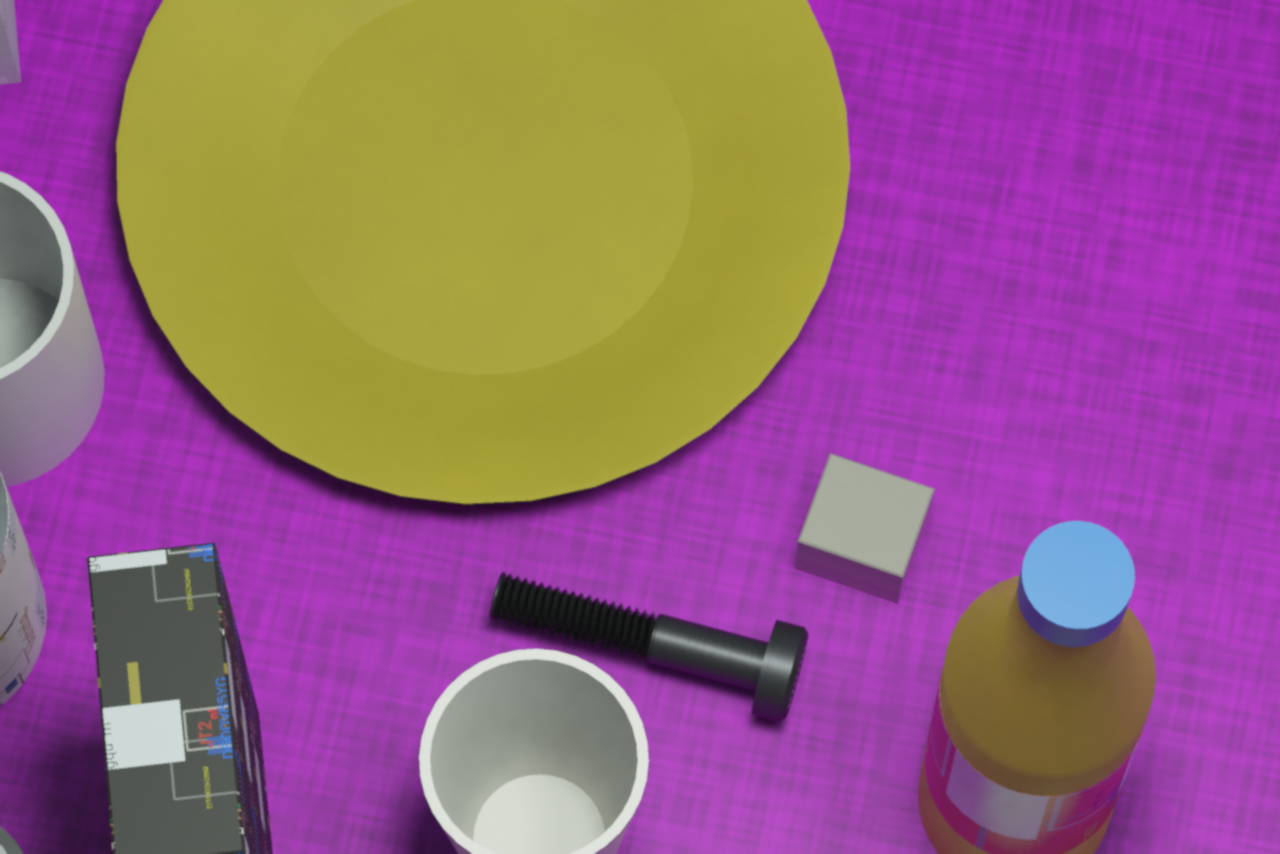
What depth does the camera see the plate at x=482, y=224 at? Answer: About 1.60 m.
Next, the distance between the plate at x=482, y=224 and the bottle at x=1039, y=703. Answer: About 0.31 m.
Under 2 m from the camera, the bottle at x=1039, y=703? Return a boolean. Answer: True
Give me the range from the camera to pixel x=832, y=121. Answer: About 1.59 m.
